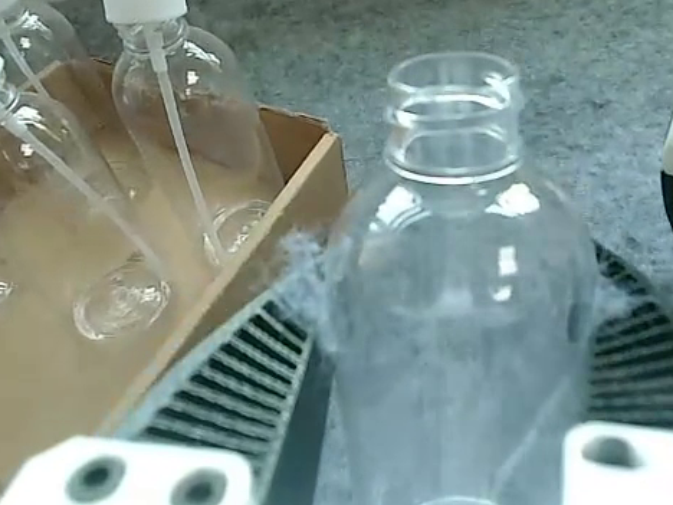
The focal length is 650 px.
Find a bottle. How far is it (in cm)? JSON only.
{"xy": [183, 101], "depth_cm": 20.3}
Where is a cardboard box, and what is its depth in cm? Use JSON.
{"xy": [20, 383], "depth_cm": 22.5}
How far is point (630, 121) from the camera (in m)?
0.29
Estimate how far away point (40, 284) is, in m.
0.25
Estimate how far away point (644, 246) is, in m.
0.24
